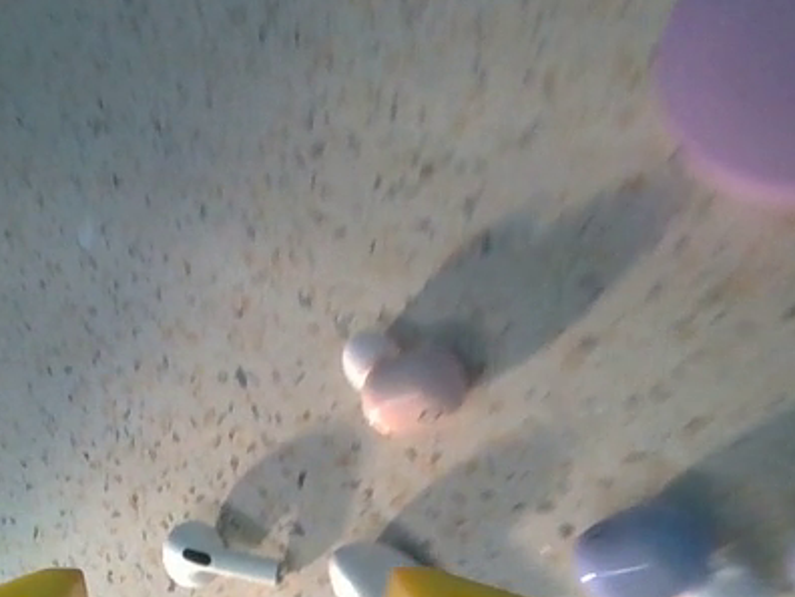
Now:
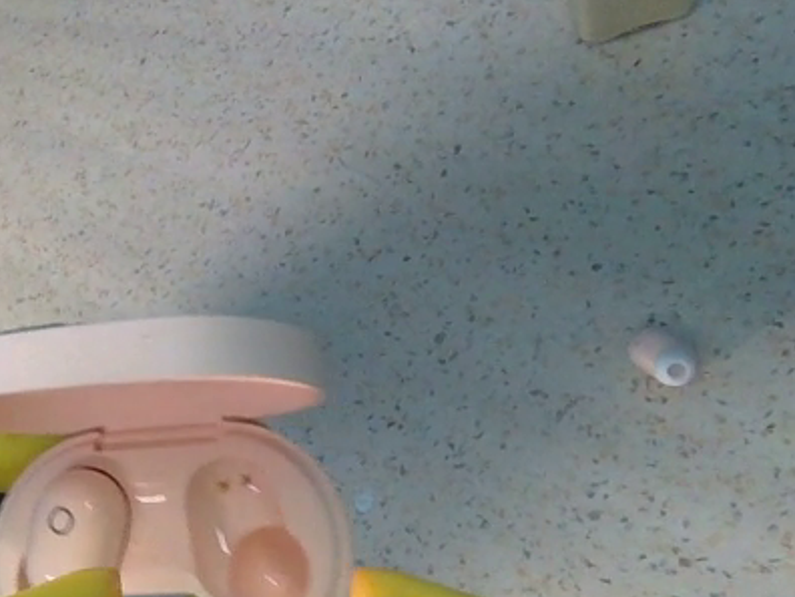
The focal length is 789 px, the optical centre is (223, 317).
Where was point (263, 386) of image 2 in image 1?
moved
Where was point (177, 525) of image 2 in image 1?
moved
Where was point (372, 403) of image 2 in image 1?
[76, 110]
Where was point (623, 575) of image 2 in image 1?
[358, 218]
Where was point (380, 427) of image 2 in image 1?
[88, 136]
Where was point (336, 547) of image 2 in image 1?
moved
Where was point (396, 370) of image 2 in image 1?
[93, 58]
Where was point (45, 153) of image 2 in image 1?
out of view
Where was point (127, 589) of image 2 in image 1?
moved
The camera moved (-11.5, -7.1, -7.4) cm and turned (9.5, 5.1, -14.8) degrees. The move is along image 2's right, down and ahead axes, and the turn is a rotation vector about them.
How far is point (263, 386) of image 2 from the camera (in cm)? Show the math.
In image 1: it moved, so can't triangulate
Depth: about 10.0 cm
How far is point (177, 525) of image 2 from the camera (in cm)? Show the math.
In image 1: it moved, so can't triangulate
Depth: about 12.1 cm
